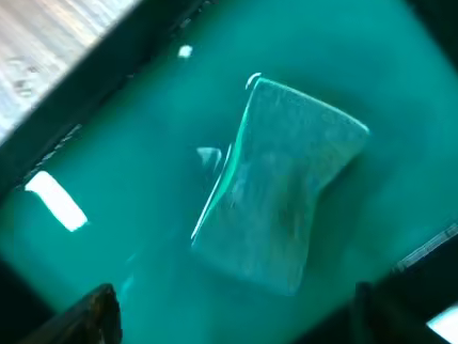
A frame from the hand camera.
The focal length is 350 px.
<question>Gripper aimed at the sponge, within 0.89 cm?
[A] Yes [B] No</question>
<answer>B</answer>
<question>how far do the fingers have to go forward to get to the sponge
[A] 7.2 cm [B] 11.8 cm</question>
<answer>A</answer>
